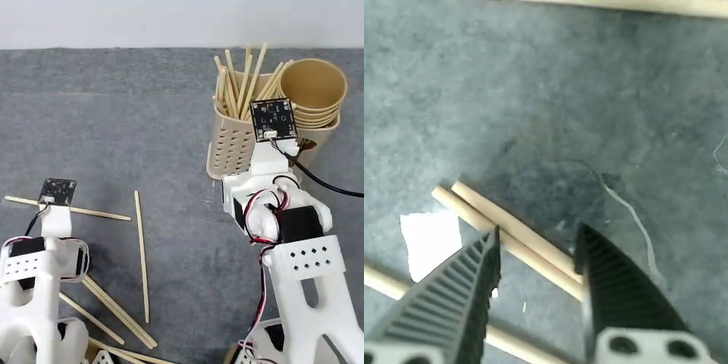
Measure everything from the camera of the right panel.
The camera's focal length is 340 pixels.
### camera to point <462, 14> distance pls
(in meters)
0.108 meters

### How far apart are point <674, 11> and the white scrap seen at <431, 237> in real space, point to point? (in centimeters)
11.2 centimeters

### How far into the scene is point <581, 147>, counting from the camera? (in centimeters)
12.0 centimeters

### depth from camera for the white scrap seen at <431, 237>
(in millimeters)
126 millimeters

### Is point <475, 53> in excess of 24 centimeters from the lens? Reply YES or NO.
NO

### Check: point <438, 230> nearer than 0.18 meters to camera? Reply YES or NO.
YES

